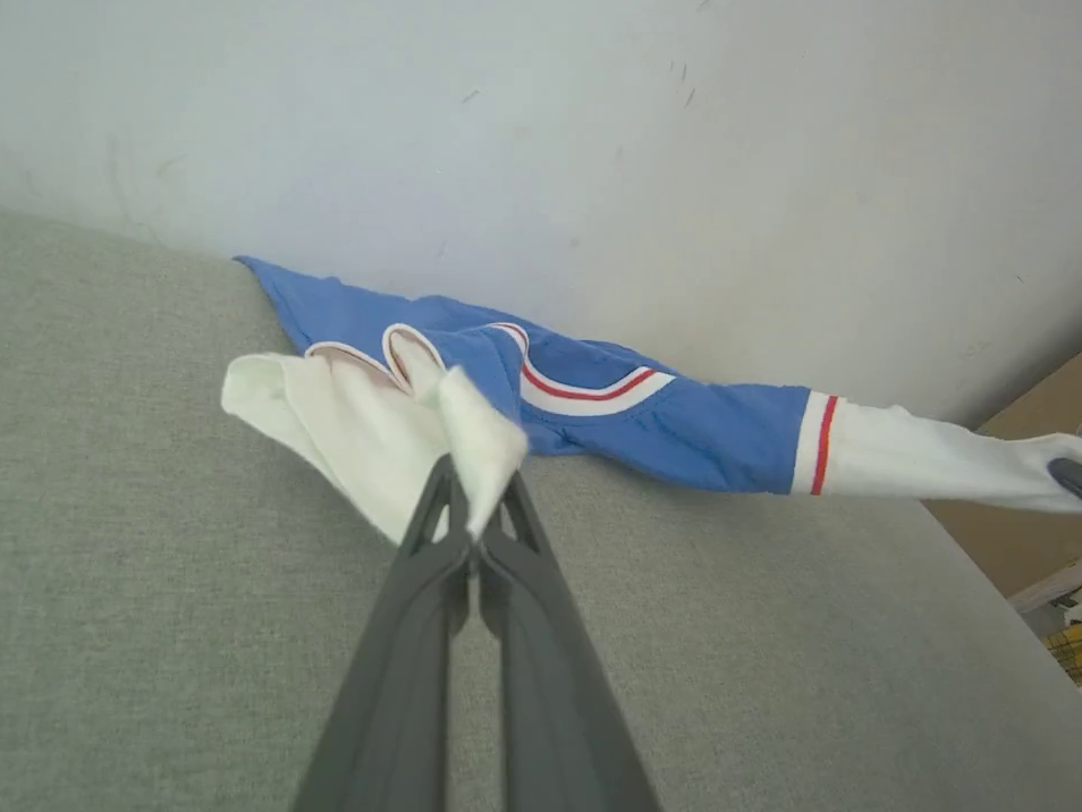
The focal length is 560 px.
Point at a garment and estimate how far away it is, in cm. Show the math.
Pixel: (715, 436)
Edges: (652, 476), (675, 372)
Apparent span = sqrt((675 - 652)**2 + (476 - 372)**2) = 107 px
Physical span ~ 6.3 cm
Depth = focal length * physical span / apparent span = 560 * 6.3 / 107 = 33.0 cm
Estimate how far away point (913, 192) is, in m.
0.592
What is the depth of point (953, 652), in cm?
39.0
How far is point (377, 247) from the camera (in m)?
0.506
